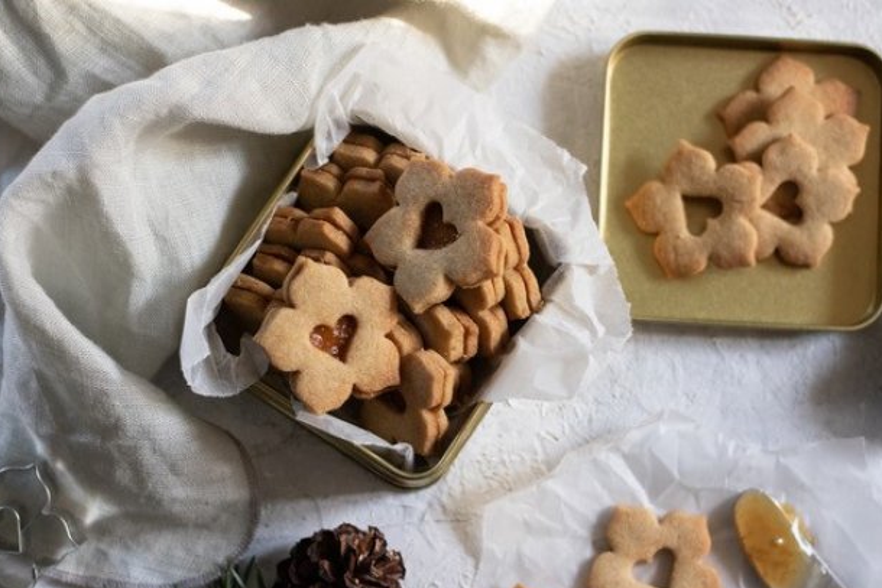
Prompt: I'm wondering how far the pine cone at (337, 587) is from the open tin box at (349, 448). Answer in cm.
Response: ~5.7 cm

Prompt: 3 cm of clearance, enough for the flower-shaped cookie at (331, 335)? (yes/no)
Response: no

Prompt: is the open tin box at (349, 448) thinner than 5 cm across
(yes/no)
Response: no

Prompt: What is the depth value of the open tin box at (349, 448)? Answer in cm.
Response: ~78.5 cm

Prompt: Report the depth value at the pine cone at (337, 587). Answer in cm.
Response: ~78.1 cm

